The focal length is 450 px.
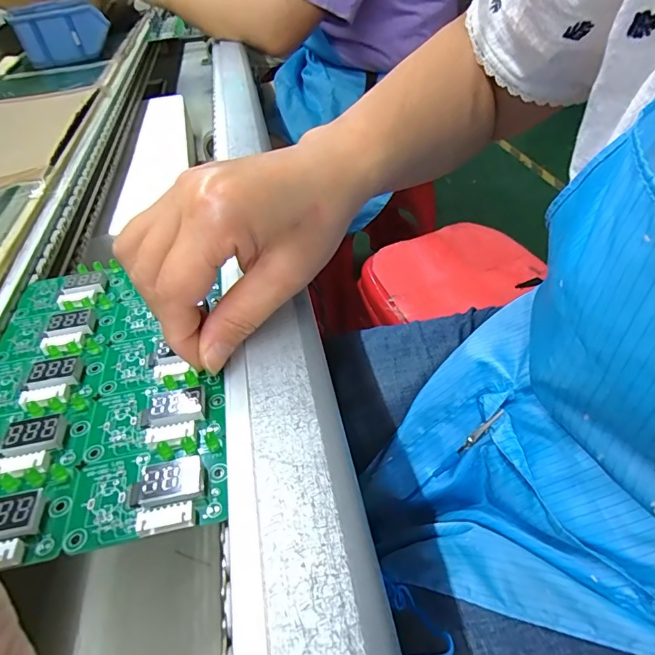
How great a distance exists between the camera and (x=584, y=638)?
10.32 inches

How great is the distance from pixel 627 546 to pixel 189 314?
268 millimetres

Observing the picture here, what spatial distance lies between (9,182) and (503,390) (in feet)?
1.435

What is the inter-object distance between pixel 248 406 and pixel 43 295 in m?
0.176

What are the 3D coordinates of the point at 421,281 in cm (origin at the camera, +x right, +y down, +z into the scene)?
(16.2, -8.0, 77.0)

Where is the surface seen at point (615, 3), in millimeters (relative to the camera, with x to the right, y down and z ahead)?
(140, -158, 214)

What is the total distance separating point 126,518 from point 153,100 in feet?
2.447

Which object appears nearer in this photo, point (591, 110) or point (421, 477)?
point (591, 110)

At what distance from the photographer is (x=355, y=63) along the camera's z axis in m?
0.868

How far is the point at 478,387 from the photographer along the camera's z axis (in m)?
0.361

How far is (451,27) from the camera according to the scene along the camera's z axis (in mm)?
317

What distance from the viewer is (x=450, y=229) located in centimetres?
83.4

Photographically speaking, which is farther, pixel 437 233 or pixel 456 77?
pixel 437 233

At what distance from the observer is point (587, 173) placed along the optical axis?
0.781ft

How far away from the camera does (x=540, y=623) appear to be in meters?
0.272

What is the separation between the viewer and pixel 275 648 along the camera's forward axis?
0.131 metres

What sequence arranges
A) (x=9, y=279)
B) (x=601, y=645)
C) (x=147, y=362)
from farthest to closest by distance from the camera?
(x=9, y=279) > (x=601, y=645) > (x=147, y=362)

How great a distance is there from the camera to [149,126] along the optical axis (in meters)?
0.772

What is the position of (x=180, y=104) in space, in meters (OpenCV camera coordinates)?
(-0.256, -0.389, 0.770)

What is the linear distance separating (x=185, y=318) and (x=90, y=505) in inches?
3.24

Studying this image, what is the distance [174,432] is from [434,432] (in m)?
0.243

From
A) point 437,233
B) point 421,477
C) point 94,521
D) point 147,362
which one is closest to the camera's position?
point 94,521

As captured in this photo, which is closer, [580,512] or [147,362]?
[147,362]
